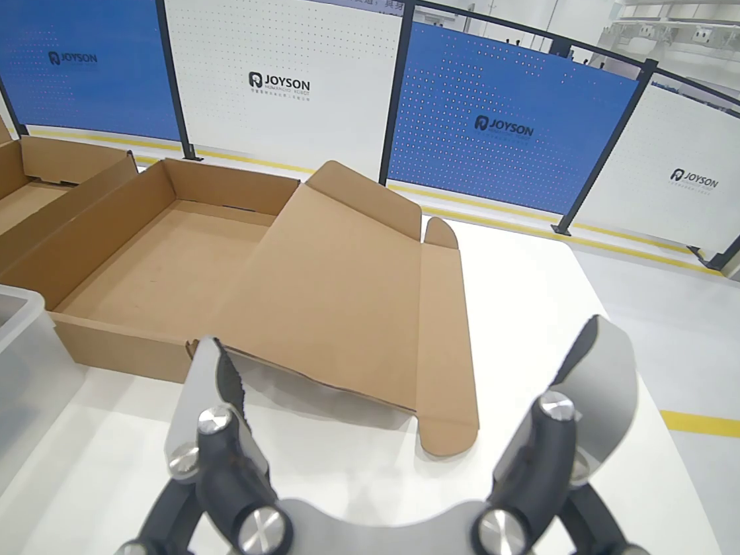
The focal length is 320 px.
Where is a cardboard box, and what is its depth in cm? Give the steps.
Pixel: (319, 279)
Edges: (63, 225), (467, 329)
Span in pixels = sqrt((467 - 63)^2 + (329 - 225)^2) = 417 px
Real span ≈ 48.1 cm
Depth = focal length * real span / span in pixels = 320 * 48.1 / 417 = 36.9 cm
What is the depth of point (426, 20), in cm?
175.8
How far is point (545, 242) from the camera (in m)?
0.589
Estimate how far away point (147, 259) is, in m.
0.395
